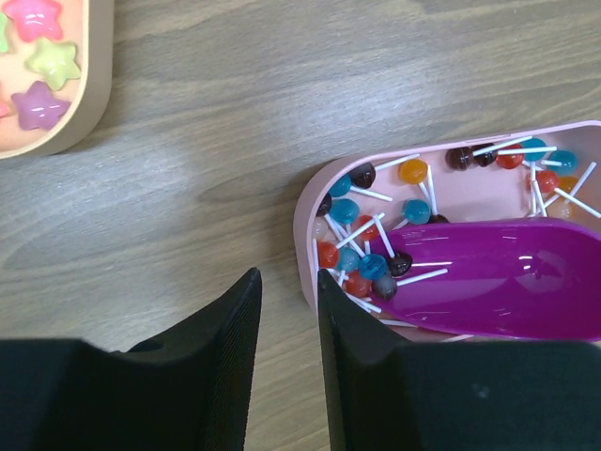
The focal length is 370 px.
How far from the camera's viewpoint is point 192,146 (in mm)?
184

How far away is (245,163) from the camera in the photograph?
0.192 meters

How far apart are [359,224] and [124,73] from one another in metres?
0.138

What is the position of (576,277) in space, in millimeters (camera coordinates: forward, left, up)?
(156, -117, -20)

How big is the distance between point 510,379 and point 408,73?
0.666 feet

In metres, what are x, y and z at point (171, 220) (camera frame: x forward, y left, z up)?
(0.188, 0.067, 0.005)

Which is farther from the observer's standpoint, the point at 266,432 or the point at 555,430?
the point at 266,432

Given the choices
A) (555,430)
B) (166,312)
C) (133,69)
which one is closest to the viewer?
(555,430)

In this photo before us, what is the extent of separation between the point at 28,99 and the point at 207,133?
0.077 metres

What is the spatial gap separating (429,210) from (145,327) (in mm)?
170

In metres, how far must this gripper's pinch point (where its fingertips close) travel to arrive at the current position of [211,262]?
0.064

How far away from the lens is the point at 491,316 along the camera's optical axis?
17.1 cm

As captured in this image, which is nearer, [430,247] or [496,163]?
[430,247]

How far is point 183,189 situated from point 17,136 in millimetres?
74

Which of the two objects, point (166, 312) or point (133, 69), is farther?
point (166, 312)

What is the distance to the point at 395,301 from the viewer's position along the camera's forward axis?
19.7cm

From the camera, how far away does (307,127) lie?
0.196 metres

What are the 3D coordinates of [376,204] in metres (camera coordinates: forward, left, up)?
(0.207, -0.041, 0.014)

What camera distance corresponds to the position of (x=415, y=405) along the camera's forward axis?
3.1 cm

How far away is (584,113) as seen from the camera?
0.236 m

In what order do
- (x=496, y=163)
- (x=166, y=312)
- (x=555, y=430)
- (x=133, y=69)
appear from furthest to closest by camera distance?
(x=496, y=163) → (x=166, y=312) → (x=133, y=69) → (x=555, y=430)

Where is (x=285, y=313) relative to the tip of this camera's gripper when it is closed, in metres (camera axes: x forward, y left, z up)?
(0.063, 0.004, -0.029)

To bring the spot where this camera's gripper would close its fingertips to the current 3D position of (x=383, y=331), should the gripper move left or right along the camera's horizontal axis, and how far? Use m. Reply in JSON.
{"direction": "right", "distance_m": 0.025}

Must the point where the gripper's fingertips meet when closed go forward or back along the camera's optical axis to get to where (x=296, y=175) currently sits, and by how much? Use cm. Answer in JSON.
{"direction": "forward", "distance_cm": 5.0}

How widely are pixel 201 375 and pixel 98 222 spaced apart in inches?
5.74

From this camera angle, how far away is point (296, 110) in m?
0.193

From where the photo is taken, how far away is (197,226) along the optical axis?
192mm
